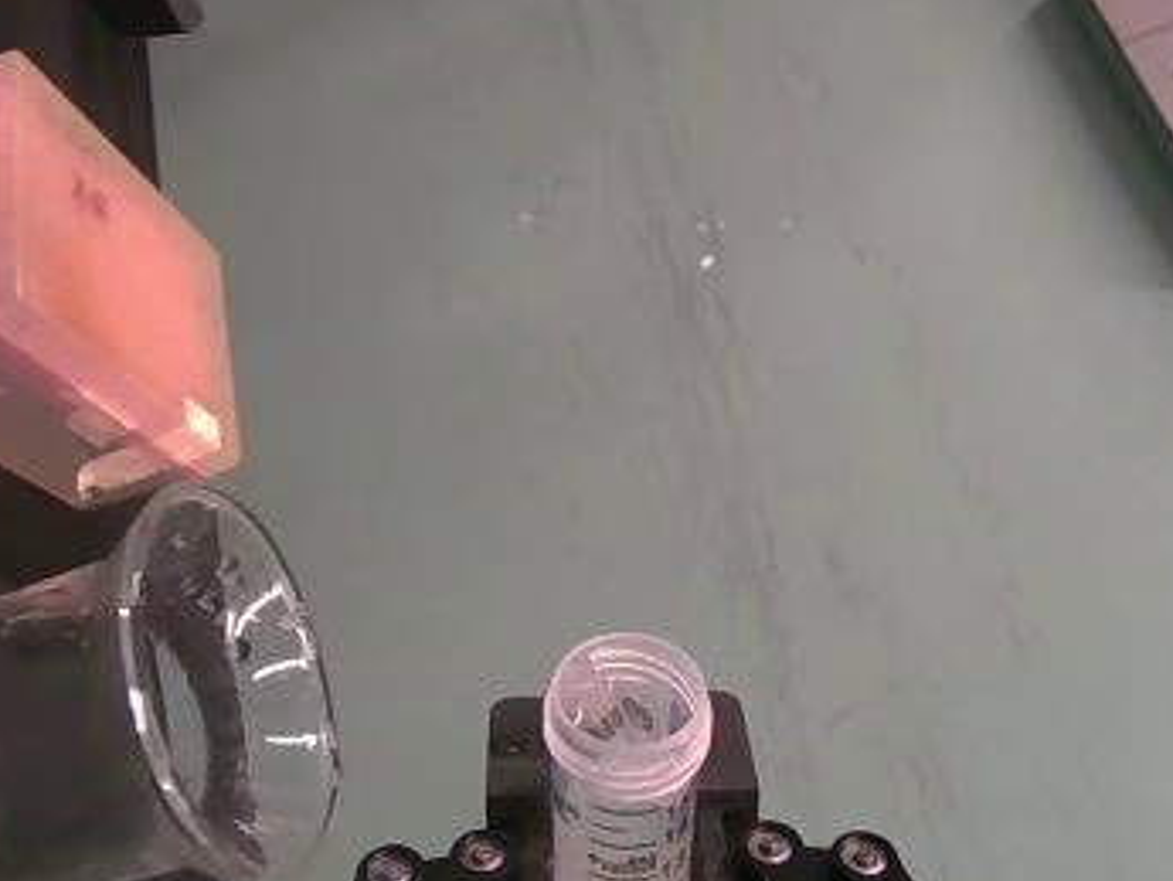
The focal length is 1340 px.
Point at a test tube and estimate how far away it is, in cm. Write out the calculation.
Pixel: (623, 699)
Opposite edges: (555, 819), (691, 819)
Span in the image = 691 - 555 = 136 px
Physical span ≈ 1.4 cm
Depth = focal length · physical span / span in the image = 1340 · 1.4 / 136 = 13.8 cm
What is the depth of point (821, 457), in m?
0.783
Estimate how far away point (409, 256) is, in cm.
92.1
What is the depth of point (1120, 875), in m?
0.647
